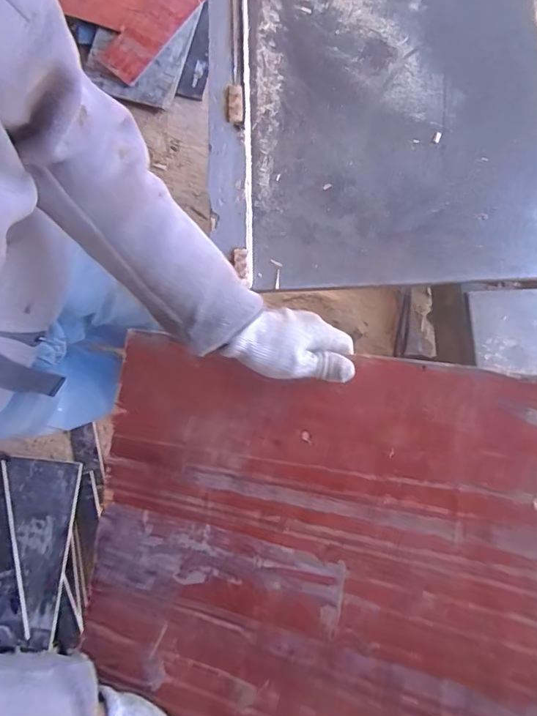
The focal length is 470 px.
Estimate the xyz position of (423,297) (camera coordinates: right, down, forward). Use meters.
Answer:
(0.462, -0.183, 1.361)

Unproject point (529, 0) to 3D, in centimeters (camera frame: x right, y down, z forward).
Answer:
(47.3, -65.0, 75.2)

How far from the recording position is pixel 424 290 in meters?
1.364

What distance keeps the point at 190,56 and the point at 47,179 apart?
1.439 metres

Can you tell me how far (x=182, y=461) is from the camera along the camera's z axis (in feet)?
1.909

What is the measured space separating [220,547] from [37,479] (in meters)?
1.057

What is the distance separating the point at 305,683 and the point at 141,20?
1805 mm

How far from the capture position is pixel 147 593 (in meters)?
0.604

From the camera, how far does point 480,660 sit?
1.469 ft

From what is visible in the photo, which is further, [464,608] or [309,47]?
[309,47]

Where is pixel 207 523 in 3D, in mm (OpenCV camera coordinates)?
(-66, 182, 569)

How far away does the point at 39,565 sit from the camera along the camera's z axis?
4.720 feet

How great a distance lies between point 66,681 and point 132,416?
0.858 feet

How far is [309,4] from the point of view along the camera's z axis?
0.753 meters

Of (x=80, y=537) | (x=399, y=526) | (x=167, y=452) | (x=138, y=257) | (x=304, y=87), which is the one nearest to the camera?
(x=138, y=257)

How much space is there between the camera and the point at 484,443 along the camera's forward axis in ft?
1.466

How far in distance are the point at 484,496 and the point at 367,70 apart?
68.7 cm

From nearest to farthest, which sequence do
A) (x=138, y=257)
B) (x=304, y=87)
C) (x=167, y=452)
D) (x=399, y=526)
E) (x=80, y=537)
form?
(x=138, y=257) < (x=399, y=526) < (x=167, y=452) < (x=304, y=87) < (x=80, y=537)

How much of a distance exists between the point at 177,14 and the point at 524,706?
6.159ft

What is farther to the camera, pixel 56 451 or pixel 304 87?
pixel 56 451

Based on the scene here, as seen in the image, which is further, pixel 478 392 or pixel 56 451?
pixel 56 451

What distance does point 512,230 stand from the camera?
27.71 inches

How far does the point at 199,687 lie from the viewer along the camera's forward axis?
0.574 m
